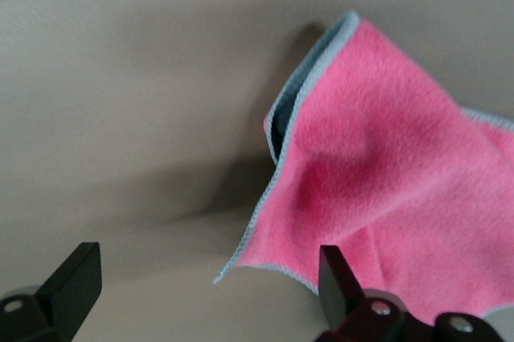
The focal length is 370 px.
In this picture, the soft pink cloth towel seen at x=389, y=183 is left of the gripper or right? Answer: right
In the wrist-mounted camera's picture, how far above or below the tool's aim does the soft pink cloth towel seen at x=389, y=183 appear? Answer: up by 2.5 cm
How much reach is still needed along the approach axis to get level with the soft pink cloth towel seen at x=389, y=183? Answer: 2.0 cm
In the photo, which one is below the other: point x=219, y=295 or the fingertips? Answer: point x=219, y=295
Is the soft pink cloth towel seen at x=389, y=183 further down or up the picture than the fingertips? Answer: up
